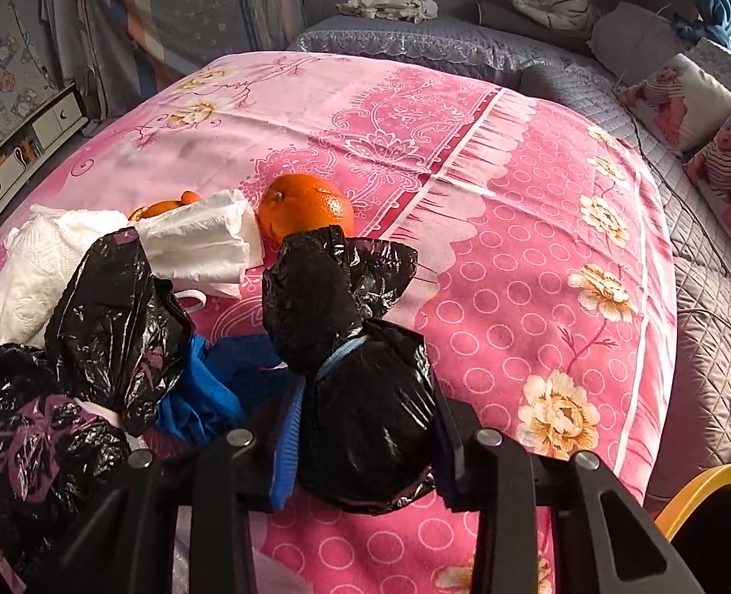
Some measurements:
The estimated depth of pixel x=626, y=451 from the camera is 0.13m.
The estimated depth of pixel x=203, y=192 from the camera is 0.25m.
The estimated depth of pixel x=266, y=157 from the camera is 0.27m.
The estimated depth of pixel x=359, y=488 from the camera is 0.09m.
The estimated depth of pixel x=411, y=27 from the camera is 1.14m.
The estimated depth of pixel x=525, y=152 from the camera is 0.26m.
